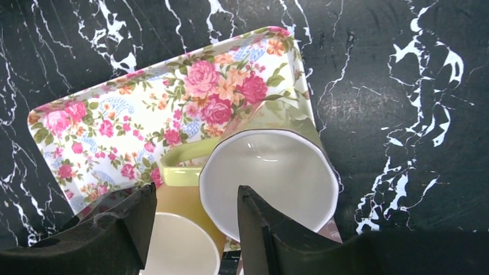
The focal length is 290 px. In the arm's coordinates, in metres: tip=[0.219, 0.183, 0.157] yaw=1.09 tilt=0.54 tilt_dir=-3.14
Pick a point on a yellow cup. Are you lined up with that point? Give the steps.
Yellow cup: pixel (186, 247)
Spot straight below the gripper: (207, 170)
Gap right in the image: about -0.022 m
Gap up in the image: about -0.076 m
Image right, in the arm's axes = (cos(yaw), sin(yaw)) = (cos(1.09), sin(1.09)) = (0.462, 0.887)
Image up, in the arm's axes = (-sin(yaw), cos(yaw)) = (-0.887, 0.462)
Move = gap right * image right + gap up * image up = -0.022 * (0.462, 0.887) + (-0.076) * (-0.887, 0.462) = (0.057, -0.055) m
Goal = tip + move = (0.219, 0.183) + (0.057, -0.055) = (0.276, 0.128) m
Length of the move = sqrt(0.057^2 + (-0.055)^2) = 0.079 m
Lined up (within 0.02 m)? 0.079 >= 0.02, so no
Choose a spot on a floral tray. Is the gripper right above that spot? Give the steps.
Floral tray: pixel (104, 132)
Spot straight below the gripper: (207, 170)
Gap right in the image: about -0.147 m
Gap up in the image: about -0.023 m, after correcting for the viewing angle (in raw pixels, the point is above the landing spot)
Image right, in the arm's axes = (cos(yaw), sin(yaw)) = (cos(1.09), sin(1.09)) = (0.462, 0.887)
Image up, in the arm's axes = (-sin(yaw), cos(yaw)) = (-0.887, 0.462)
Move = gap right * image right + gap up * image up = -0.147 * (0.462, 0.887) + (-0.023) * (-0.887, 0.462) = (-0.048, -0.141) m
Goal = tip + move = (0.219, 0.183) + (-0.048, -0.141) = (0.171, 0.042) m
Length of the move = sqrt((-0.048)^2 + (-0.141)^2) = 0.149 m
Lined up (within 0.02 m)? 0.149 >= 0.02, so no
